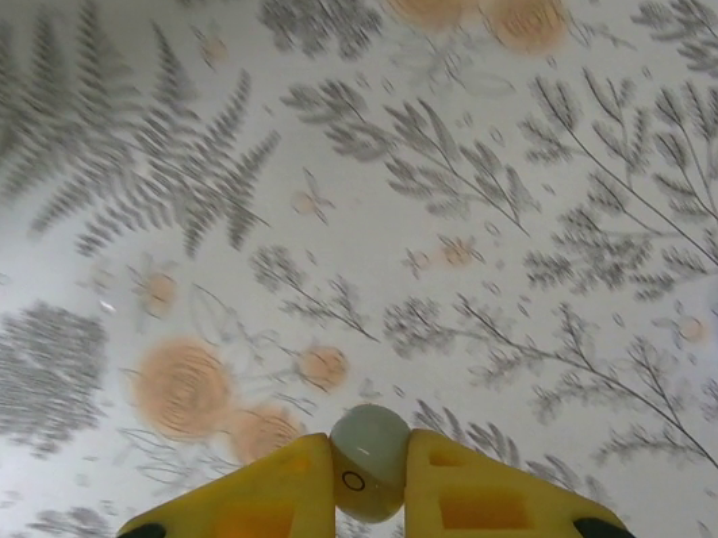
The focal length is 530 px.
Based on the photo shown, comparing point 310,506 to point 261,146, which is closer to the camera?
point 310,506

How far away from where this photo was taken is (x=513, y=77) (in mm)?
209

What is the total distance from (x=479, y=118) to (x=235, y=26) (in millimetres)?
106

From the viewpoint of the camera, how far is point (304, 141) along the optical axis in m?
0.213

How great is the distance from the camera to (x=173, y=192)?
0.705ft

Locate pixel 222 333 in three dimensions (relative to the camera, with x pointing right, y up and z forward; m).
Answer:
(-0.055, -0.026, 0.214)

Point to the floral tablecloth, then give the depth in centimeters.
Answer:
(330,210), 21.2 centimeters

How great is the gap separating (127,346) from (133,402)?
0.075ft

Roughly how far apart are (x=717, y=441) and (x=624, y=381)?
43 mm

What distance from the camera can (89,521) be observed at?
0.217m

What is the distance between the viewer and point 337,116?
212mm

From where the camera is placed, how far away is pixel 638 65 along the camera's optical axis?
207 millimetres

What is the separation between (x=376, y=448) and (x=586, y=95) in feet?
0.591

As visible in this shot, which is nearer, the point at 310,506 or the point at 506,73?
the point at 310,506

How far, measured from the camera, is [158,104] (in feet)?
0.706

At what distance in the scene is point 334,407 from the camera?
21.2 centimetres

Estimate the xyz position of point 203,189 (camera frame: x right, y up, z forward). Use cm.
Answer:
(-6.3, 3.2, 21.4)
